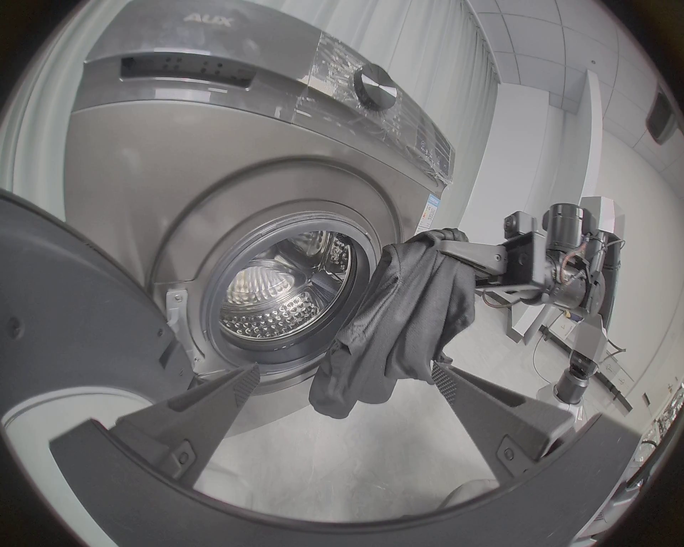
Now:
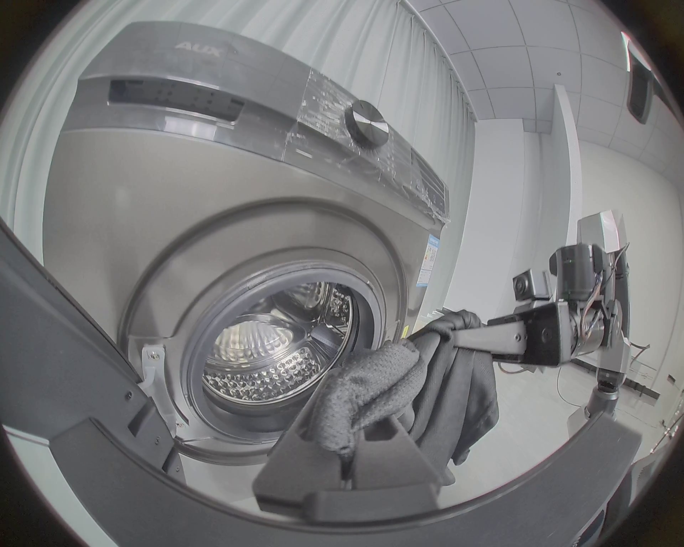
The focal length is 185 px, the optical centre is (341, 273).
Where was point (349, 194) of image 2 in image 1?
[353, 153]
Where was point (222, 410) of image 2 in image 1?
[233, 345]
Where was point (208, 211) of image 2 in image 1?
[227, 169]
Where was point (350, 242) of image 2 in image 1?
[351, 196]
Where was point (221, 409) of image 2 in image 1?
[232, 345]
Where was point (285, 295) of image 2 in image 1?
[288, 242]
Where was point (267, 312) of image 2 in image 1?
[271, 258]
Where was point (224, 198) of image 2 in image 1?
[240, 158]
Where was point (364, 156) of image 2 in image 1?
[370, 118]
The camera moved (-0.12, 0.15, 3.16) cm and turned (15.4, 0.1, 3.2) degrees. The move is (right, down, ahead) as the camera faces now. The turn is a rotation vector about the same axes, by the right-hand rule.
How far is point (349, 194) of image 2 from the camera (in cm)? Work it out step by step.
Same point in image 1: (353, 153)
Lens distortion: too large to triangulate
Estimated depth ≈ 20.1 cm
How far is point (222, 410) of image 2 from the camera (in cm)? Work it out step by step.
Same point in image 1: (233, 345)
Lens distortion: too large to triangulate
Estimated depth ≈ 22.1 cm
